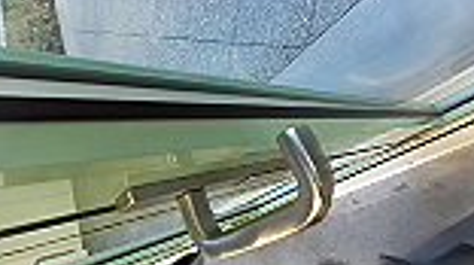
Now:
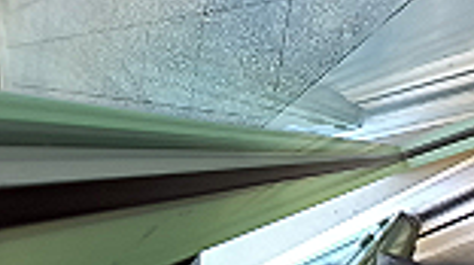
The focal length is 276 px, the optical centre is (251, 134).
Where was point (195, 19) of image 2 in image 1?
out of view
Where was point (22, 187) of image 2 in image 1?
on the gripper
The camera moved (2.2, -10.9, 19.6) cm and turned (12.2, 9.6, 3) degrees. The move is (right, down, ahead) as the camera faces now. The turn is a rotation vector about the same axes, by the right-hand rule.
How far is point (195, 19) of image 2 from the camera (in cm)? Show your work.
Match in image 1: out of view, so can't triangulate
Depth by eye ≈ 129.0 cm
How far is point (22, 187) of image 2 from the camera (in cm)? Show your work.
Match in image 1: it moves with the camera, so can't triangulate
Depth by eye ≈ 11.9 cm
